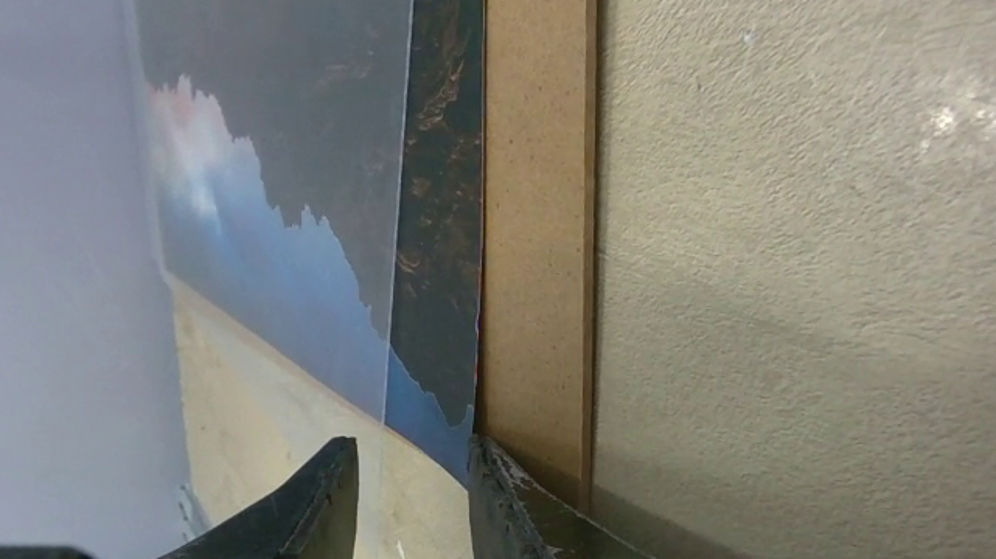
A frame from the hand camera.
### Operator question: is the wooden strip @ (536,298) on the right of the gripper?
yes

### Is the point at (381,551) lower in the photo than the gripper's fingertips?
Yes.

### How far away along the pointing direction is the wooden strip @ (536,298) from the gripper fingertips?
12 mm from the fingertips.

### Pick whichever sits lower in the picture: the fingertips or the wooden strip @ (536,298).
In the picture, the fingertips appear lower than the wooden strip @ (536,298).

